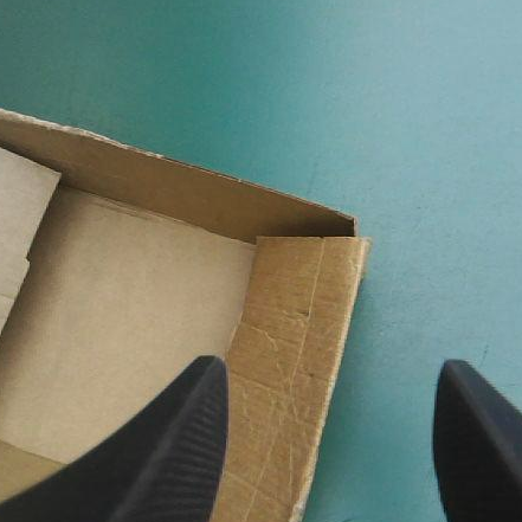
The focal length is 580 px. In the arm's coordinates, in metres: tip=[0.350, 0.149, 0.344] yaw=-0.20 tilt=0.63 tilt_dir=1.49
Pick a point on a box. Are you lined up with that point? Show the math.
Box: at (166, 261)
Spot straight below the gripper: (359, 401)
Gap right in the picture ~ -0.131 m
Gap up in the picture ~ 0.090 m
Picture right, in the arm's axes = (cos(yaw), sin(yaw)) = (cos(-0.20), sin(-0.20)) = (0.980, -0.199)
Picture up, in the arm's axes = (-sin(yaw), cos(yaw)) = (0.199, 0.980)
Move = gap right * picture right + gap up * picture up = -0.131 * (0.980, -0.199) + 0.090 * (0.199, 0.980) = (-0.110, 0.114) m
Target = tip + move = (0.350, 0.149) + (-0.110, 0.114) = (0.240, 0.263) m
Distance to move = sqrt((-0.110)**2 + 0.114**2) = 0.158 m
Lined up (within 0.02 m)? 0.158 >= 0.02, so no
